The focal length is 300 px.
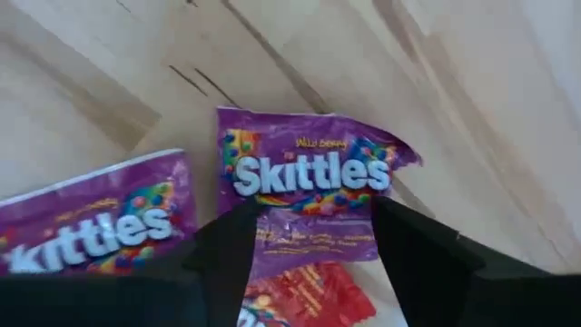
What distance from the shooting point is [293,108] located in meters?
0.11

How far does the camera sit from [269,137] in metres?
0.10

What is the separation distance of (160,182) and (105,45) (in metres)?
0.05

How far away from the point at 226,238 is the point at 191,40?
0.209 feet

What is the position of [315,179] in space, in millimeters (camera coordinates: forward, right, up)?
(103, 9, -5)

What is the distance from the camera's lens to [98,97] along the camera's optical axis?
0.309 feet

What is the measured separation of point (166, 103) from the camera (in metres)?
0.10

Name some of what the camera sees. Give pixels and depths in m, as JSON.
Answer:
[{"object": "red pack", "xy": [304, 300], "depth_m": 0.132}]

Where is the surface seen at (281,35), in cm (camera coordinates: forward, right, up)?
(9.9, -0.3, 4.3)

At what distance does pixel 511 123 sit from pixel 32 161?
19.1cm

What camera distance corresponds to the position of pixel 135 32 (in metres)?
0.09

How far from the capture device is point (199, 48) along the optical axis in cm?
9.5

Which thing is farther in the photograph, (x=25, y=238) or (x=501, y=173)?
(x=501, y=173)

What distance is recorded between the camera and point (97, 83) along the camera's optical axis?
0.303ft

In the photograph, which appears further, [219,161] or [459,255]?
[219,161]

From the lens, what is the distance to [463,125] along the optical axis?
0.13 m

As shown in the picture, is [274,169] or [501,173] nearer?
[274,169]

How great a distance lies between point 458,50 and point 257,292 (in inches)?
5.05
